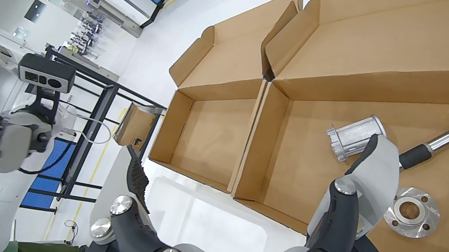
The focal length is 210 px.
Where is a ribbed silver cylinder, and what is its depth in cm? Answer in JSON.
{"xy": [355, 135], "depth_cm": 25.8}
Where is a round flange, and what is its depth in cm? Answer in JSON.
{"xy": [410, 212], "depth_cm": 21.5}
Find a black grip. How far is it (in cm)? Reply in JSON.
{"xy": [416, 156], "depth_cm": 23.2}
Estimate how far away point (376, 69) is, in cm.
25.2
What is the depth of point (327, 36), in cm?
39.1
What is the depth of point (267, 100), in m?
0.356
